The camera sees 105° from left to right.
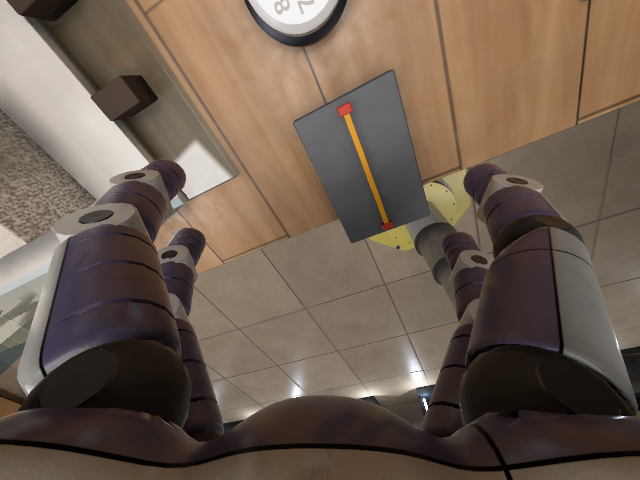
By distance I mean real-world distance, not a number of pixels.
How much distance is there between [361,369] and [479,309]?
2587 mm

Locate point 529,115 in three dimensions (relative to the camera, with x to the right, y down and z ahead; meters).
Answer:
(0.282, -0.168, 0.329)

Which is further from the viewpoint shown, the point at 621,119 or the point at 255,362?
the point at 255,362

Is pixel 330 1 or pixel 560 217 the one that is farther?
pixel 330 1

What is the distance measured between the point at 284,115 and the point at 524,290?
0.341 m

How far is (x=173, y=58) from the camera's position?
302 mm

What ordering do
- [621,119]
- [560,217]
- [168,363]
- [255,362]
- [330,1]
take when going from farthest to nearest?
[255,362], [621,119], [330,1], [560,217], [168,363]

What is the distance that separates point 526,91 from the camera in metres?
0.314

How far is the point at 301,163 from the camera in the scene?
14.65 inches

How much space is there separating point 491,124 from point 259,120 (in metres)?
0.320

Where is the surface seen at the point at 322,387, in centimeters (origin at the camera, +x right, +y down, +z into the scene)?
(2.6, 154.1, 255.4)

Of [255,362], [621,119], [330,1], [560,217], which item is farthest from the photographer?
[255,362]

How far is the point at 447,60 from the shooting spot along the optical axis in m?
0.297

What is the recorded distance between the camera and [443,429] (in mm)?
93

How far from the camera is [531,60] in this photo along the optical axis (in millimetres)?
296

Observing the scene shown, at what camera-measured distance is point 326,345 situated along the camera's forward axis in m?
2.124

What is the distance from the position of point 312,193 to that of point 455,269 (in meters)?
0.263

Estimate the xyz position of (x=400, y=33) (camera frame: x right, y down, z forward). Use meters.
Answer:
(0.094, -0.240, 0.284)

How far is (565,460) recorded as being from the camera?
0.114ft

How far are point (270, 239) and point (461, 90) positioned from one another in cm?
36.2

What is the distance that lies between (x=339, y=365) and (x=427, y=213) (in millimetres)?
2264

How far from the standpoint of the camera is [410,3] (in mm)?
270
